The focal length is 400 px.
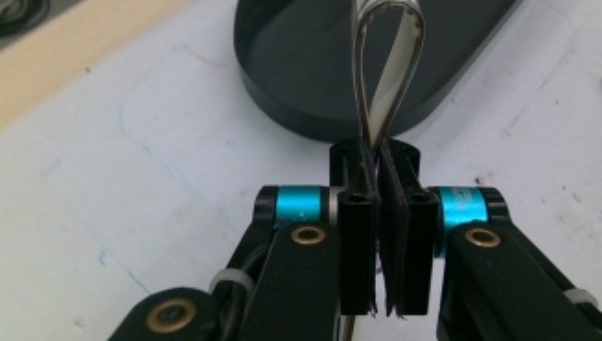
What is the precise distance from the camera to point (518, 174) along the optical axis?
0.234 metres

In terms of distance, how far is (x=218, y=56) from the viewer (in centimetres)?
28.1

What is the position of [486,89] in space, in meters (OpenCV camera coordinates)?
(0.126, -0.055, 0.260)

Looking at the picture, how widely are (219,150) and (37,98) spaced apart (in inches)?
5.83

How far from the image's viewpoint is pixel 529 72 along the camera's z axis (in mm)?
264

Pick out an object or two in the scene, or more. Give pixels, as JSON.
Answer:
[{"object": "black oval tray", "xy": [310, 105]}]

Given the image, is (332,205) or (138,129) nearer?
(332,205)

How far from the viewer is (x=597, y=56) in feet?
0.879

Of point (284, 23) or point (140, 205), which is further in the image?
point (284, 23)

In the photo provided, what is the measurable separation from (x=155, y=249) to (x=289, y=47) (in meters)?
0.157

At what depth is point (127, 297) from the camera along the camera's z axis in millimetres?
218

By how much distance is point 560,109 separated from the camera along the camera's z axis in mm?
251

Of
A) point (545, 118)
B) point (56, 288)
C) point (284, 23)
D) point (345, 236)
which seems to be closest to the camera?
point (345, 236)

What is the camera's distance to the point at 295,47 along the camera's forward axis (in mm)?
279

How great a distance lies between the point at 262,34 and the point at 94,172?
142mm

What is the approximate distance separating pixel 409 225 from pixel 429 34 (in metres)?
0.240

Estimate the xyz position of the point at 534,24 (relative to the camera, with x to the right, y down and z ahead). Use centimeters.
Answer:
(17.6, -11.0, 28.2)

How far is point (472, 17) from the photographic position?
0.286 metres
